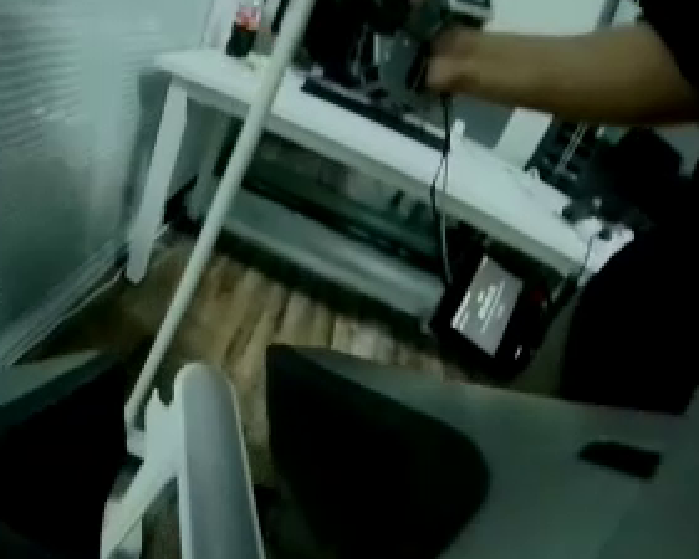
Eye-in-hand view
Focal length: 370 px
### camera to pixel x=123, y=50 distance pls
58.8 cm

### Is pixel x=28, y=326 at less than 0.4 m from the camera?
nope

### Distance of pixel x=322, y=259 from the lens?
166.7 cm

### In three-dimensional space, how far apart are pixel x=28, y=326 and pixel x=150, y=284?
43.9 cm

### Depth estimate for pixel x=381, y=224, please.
200.6 cm

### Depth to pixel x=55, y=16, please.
36.1 cm

